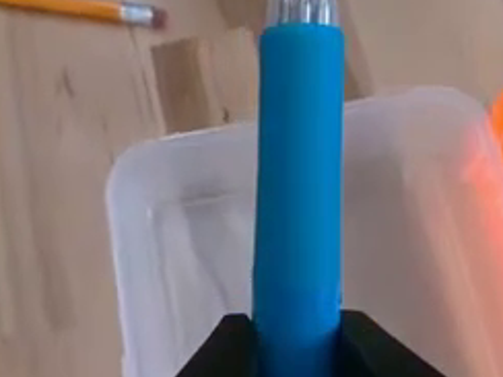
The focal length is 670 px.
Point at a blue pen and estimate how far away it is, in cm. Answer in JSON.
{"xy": [302, 50], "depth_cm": 9.5}
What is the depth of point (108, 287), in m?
0.249
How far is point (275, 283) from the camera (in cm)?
9.6
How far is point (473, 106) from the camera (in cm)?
25.6
